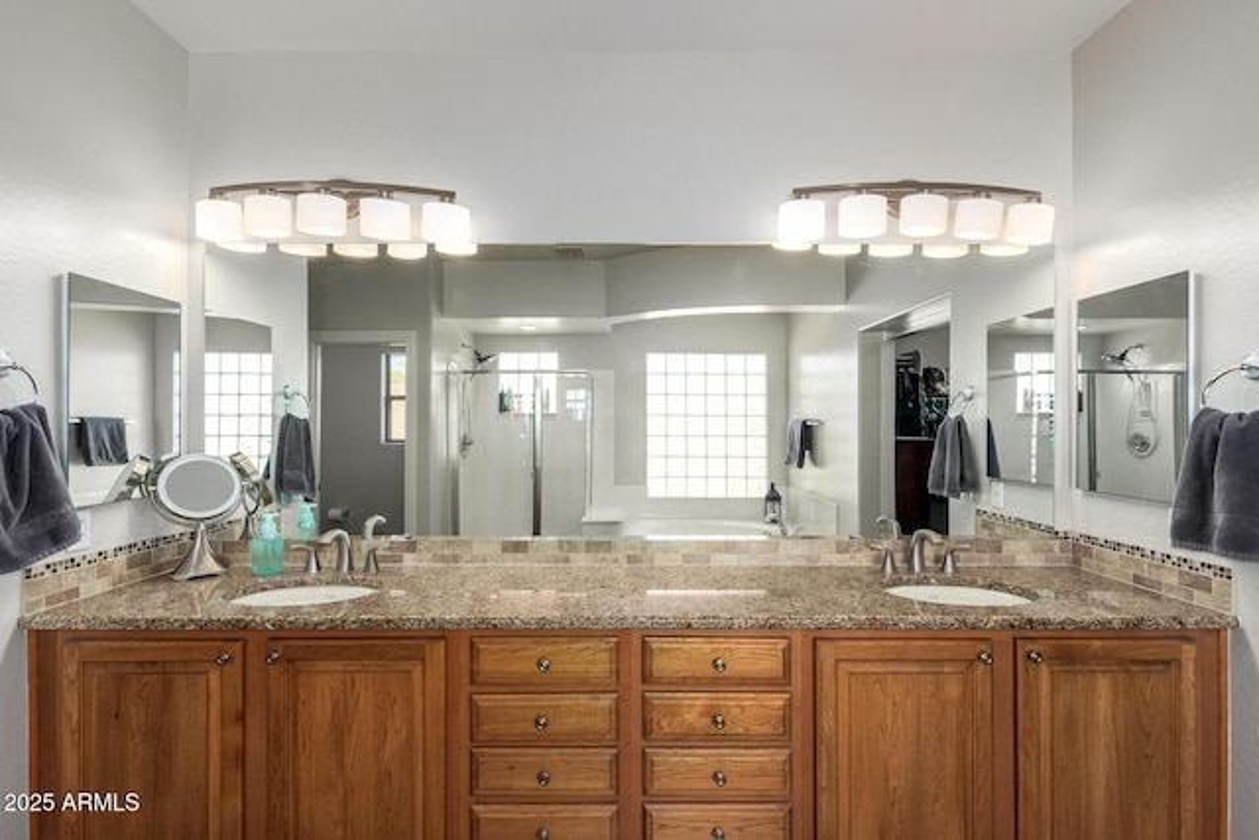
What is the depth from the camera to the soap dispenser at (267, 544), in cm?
229.7
